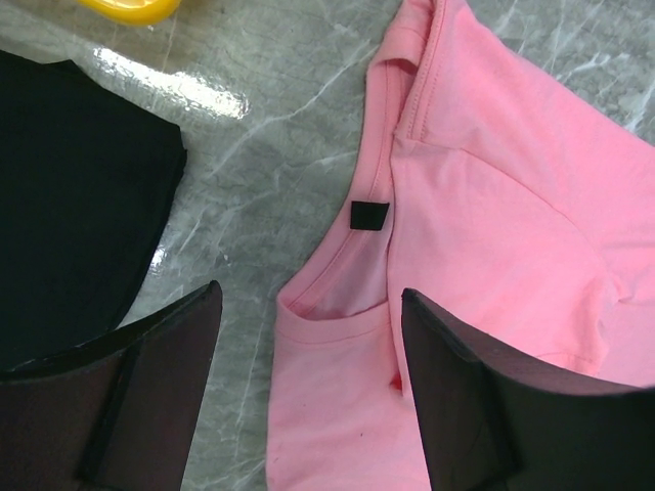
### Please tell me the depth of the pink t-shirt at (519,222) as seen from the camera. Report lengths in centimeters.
The pink t-shirt at (519,222) sits about 25.5 cm away.

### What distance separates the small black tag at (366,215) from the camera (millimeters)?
Approximately 225 mm.

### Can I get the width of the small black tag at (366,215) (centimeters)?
About 1.9 cm.

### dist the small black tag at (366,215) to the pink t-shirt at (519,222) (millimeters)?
Somewhere around 105 mm.

